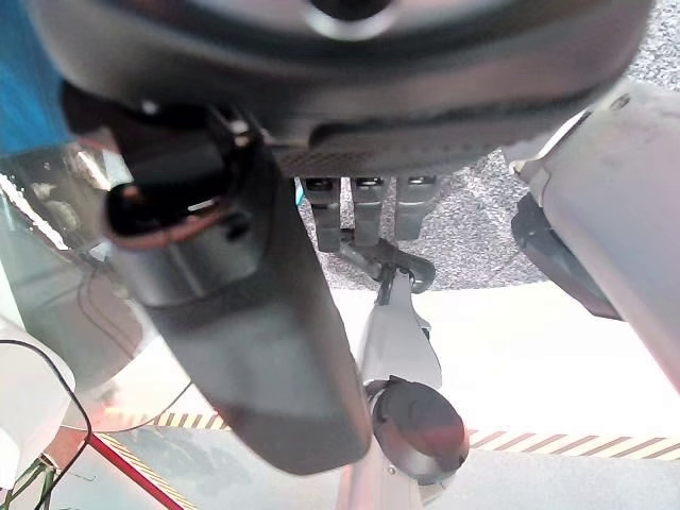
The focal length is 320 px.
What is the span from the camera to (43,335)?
32.6cm

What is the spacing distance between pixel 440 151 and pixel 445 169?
14 millimetres

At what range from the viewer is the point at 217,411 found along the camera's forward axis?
0.235 feet

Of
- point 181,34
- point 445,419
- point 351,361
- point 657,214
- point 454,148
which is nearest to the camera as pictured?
point 181,34

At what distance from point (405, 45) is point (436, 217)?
617 millimetres

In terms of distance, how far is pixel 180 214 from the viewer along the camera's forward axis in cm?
5.1

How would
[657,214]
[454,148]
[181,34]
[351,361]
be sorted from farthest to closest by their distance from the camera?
[657,214] > [351,361] > [454,148] > [181,34]

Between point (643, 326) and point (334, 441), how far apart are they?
0.434 ft

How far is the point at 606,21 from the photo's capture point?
42mm

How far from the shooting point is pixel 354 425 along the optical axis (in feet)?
0.29

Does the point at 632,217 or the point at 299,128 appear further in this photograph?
the point at 632,217

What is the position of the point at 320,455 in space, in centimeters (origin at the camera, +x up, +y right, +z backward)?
(-5.1, -0.5, -8.6)

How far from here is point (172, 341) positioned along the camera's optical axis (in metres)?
0.06

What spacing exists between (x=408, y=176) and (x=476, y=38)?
0.166 ft

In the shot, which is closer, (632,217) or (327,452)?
(327,452)

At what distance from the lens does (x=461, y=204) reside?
60.0cm

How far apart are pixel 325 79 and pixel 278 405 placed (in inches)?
2.60

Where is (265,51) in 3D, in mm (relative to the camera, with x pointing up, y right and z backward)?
(28, -10, -43)

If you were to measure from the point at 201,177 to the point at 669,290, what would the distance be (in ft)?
0.52

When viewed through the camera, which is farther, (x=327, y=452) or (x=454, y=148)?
(x=327, y=452)

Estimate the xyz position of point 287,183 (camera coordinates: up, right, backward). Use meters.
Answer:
(0.016, -0.010, -0.063)

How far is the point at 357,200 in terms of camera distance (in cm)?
15.1

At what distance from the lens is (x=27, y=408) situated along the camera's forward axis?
28.8cm
